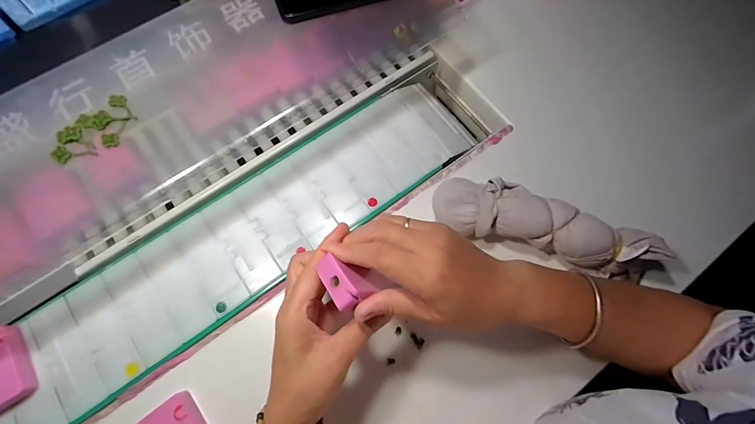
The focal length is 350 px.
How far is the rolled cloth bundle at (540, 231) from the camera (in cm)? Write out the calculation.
Edges: (439, 186), (675, 258)
Real span ~ 25.7 cm
Span in the image = sqrt((675 - 439)**2 + (258 - 186)**2) = 247 px
Distance = focal length * real span / span in the image = 350 * 25.7 / 247 = 36.4 cm
